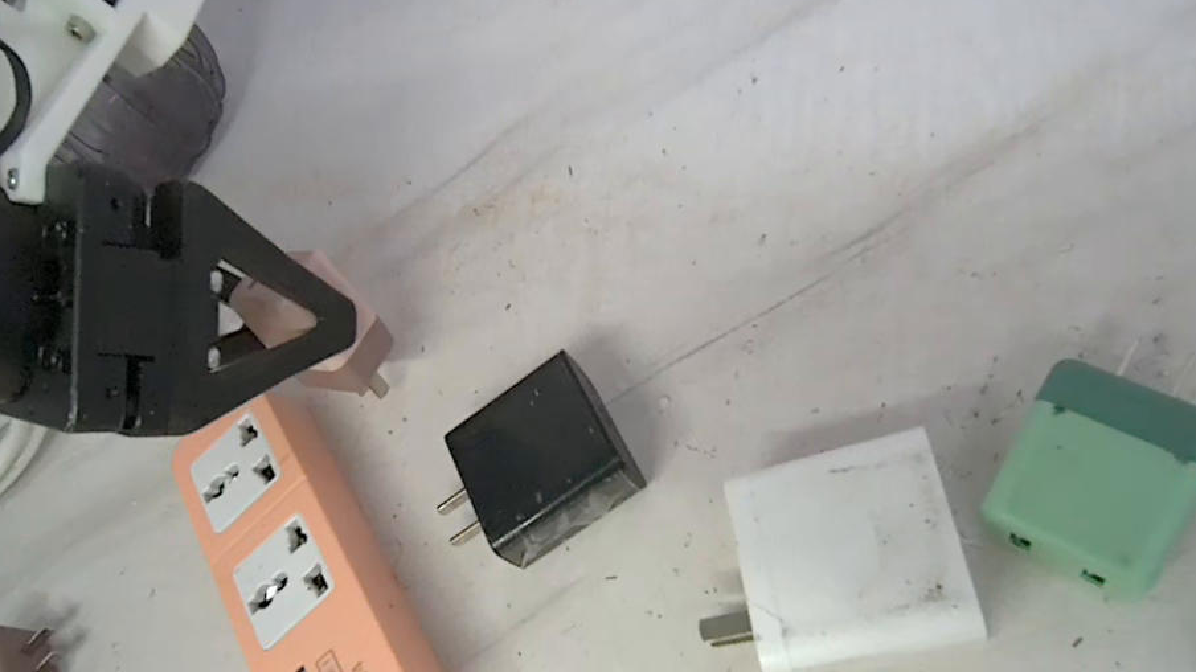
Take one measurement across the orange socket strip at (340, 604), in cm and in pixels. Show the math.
Real span ~ 5.9 cm
Edges: (243, 652), (397, 577)
Span in the image = sqrt((397 - 243)**2 + (652 - 577)**2) = 171 px
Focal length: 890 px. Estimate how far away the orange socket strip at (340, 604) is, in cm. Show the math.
Depth = focal length * real span / span in the image = 890 * 5.9 / 171 = 30.7 cm
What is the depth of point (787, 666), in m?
0.238
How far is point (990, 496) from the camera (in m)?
0.239
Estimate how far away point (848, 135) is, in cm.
31.7
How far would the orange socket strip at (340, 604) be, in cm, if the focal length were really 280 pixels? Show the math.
Depth = focal length * real span / span in the image = 280 * 5.9 / 171 = 9.7 cm
